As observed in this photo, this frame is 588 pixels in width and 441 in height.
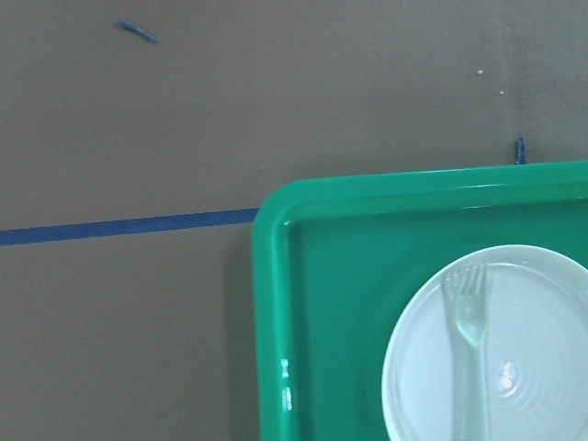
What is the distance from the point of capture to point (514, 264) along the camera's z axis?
307mm

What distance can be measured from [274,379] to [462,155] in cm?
21.0

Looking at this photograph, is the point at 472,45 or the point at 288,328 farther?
the point at 472,45

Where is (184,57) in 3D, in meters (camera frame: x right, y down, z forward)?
(-0.077, -0.115, 0.298)

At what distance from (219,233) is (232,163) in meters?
0.05

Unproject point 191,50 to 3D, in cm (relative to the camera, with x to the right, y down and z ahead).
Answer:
(-7.2, -12.1, 29.8)

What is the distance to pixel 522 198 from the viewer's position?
0.31m

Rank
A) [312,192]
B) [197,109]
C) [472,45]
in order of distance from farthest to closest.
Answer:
[472,45] → [197,109] → [312,192]

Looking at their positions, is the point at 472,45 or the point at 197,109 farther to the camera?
the point at 472,45

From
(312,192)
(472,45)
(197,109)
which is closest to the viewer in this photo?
(312,192)

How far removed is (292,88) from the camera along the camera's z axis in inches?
12.05

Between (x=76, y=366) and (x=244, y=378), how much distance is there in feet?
0.36

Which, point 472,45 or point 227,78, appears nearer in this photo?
point 227,78

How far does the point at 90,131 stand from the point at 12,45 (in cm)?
7.7

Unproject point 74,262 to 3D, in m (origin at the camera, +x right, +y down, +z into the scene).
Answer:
(-0.146, 0.027, 0.284)

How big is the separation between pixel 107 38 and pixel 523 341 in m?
0.36

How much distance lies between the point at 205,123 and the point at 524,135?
0.785 feet

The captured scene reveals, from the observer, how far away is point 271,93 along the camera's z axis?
0.997 ft

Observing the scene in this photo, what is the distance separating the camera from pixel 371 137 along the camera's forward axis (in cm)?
31.1

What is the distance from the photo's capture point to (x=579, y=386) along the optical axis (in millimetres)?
308

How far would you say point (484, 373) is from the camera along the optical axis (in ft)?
0.99

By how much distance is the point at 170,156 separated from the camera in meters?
0.29

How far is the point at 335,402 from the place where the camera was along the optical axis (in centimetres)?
29.8
